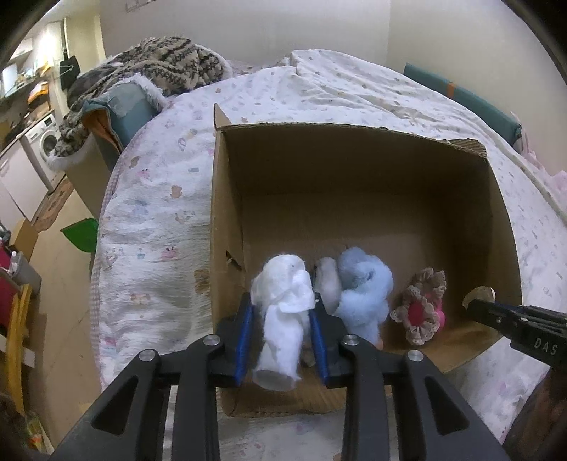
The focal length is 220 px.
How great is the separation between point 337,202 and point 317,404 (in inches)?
7.76

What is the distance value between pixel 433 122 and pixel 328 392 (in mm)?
882

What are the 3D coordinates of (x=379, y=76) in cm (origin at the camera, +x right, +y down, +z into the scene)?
(52.4, -87.4, 82.4)

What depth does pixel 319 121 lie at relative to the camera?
1.646ft

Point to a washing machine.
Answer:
[44,142]

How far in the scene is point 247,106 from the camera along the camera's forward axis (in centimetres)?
55.8

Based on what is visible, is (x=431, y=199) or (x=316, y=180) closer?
(x=316, y=180)

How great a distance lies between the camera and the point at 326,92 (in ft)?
2.18

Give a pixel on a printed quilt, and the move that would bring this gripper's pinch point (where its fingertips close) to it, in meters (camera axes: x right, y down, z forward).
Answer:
(163, 198), offset (-0.175, -0.098, 0.159)

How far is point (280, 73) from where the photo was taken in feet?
2.45

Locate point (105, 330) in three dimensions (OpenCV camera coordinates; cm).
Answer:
(-21.3, 10.9, 18.5)

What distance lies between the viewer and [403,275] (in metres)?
0.21

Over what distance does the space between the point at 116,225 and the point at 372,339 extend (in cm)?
32.4

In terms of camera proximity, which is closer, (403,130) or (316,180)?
(316,180)

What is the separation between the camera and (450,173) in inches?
7.41

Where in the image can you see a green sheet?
(82, 234)

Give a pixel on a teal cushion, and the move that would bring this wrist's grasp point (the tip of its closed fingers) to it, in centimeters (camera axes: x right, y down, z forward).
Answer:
(131, 106), offset (-32.2, -32.5, 19.1)

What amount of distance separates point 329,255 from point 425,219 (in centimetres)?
14.3

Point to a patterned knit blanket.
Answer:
(159, 67)

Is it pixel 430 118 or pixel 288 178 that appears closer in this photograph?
pixel 288 178

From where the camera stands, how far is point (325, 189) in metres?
0.23

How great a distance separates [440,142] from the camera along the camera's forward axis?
0.14 m
